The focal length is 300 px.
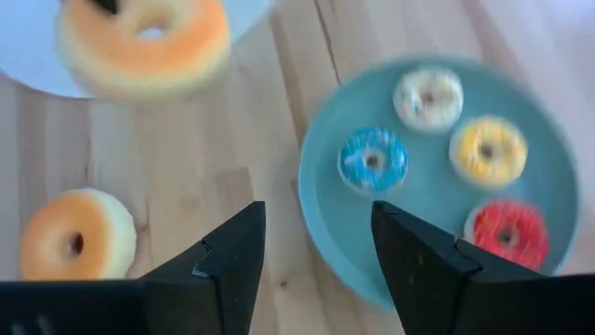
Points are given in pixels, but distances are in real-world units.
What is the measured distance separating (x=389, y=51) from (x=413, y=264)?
219 millimetres

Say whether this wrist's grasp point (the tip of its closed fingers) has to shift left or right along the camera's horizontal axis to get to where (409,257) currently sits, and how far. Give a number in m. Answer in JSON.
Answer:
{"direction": "right", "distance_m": 0.020}

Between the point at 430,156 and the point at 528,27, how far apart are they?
141 millimetres

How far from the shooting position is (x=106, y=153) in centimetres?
26.0

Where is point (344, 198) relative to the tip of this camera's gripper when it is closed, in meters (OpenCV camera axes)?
(0.026, 0.006, 0.116)

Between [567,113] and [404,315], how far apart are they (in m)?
0.24

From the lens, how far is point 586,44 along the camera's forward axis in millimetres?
237

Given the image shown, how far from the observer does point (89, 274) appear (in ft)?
0.69

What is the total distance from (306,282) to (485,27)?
252mm

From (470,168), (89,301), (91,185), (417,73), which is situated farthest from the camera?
(91,185)

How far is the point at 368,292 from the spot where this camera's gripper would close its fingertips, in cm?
11.9

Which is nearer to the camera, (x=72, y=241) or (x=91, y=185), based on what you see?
(x=72, y=241)

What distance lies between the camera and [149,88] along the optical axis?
0.14 meters

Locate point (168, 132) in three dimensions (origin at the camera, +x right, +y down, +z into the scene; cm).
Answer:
(-10.8, -2.8, 25.8)

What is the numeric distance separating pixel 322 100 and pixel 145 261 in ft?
0.62

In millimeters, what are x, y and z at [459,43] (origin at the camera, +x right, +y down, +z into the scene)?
(136, -101, 249)

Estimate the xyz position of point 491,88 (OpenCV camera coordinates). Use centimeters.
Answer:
(14.6, -5.7, 22.3)

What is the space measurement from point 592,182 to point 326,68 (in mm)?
212

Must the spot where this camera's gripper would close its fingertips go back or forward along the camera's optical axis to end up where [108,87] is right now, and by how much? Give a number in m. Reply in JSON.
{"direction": "forward", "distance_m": 0.031}

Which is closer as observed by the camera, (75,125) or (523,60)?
(523,60)

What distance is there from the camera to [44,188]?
0.26 m

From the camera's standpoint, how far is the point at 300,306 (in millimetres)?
215

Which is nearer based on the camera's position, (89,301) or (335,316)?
(89,301)

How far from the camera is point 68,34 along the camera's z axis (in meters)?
0.14

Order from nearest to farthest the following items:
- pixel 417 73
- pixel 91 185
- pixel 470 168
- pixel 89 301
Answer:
pixel 89 301 < pixel 470 168 < pixel 417 73 < pixel 91 185

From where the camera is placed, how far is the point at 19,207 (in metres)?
0.26

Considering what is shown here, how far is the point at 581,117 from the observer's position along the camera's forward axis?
22.4 centimetres
